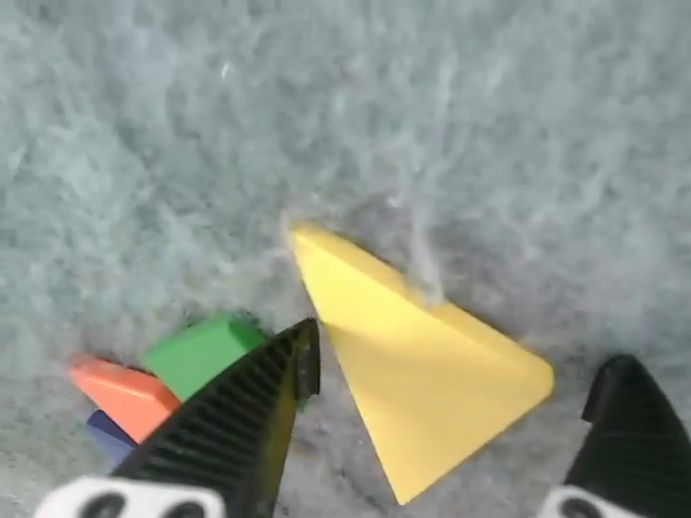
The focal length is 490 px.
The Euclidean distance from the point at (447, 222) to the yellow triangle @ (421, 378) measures 3.9 cm.
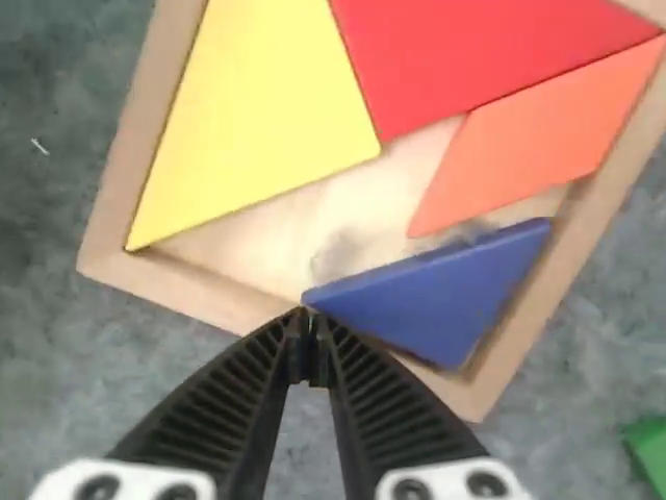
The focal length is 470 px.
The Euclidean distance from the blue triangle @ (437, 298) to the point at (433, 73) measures 5.9 cm.
